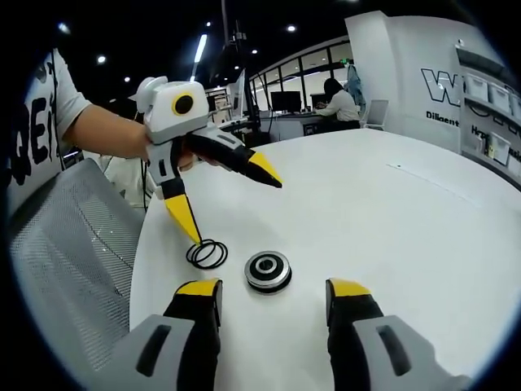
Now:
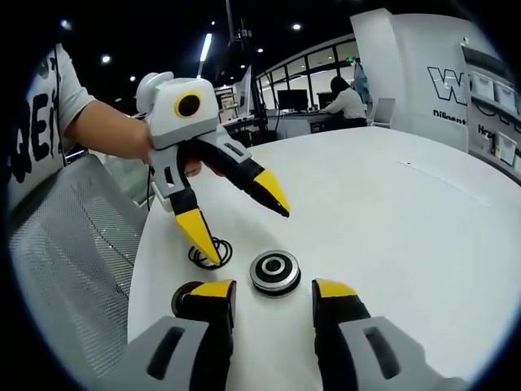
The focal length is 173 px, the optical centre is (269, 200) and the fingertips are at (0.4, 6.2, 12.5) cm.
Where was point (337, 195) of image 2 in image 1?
[328, 196]
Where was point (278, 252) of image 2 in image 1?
[270, 252]
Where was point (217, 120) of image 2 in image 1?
[210, 119]
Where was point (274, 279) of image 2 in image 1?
[267, 278]
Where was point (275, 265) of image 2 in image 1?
[268, 265]
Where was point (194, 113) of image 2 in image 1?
[188, 111]
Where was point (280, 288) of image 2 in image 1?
[273, 285]
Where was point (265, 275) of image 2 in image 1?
[259, 274]
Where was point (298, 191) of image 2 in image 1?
[292, 189]
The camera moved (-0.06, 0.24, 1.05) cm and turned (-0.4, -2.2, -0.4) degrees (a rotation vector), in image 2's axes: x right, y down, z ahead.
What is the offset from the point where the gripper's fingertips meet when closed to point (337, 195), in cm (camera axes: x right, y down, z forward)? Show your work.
In image 1: (328, 196)
Lens distortion: small
Corrected for the turn = (328, 196) rotated by (0.4, 2.2, 0.4) degrees = (336, 195)
Disparity in x = 336 - 337 = -1 px, too small to triangulate
Depth by eye ~ 25.8 cm
Right of the camera ~ 10.8 cm
Down from the camera ~ -0.9 cm
From the fingertips = (right, down, depth) - fingertips = (10.8, -0.9, 25.8) - (0.4, 6.2, 12.5) = (10.4, -7.1, 13.3) cm
Between the fingers? no
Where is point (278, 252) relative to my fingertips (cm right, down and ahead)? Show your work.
In image 1: (270, 252)
Lens distortion: small
Corrected for the turn = (270, 252) rotated by (0.4, 2.2, 0.4) degrees = (276, 251)
Disparity in x = 276 - 278 = -2 px, too small to triangulate
Depth by eye ~ 15.5 cm
Right of the camera = (x - centre x) * depth / focal length = (278 - 269) * 15.5 / 173 = 0.8 cm
Down from the camera = (y - centre y) * depth / focal length = (252 - 200) * 15.5 / 173 = 4.7 cm
From the fingertips = (right, down, depth) - fingertips = (0.8, 4.7, 15.5) - (0.4, 6.2, 12.5) = (0.4, -1.5, 3.0) cm
Between the fingers? no
